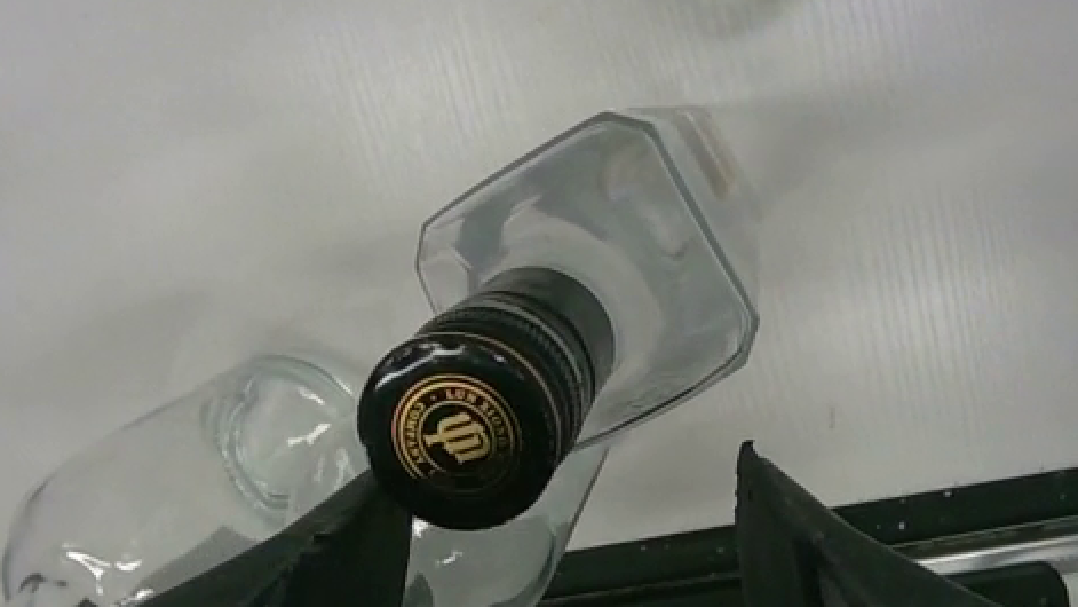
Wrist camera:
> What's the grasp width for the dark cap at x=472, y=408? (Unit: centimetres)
Roughly 2.6 cm
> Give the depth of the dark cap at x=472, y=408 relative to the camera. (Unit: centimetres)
Roughly 11.9 cm
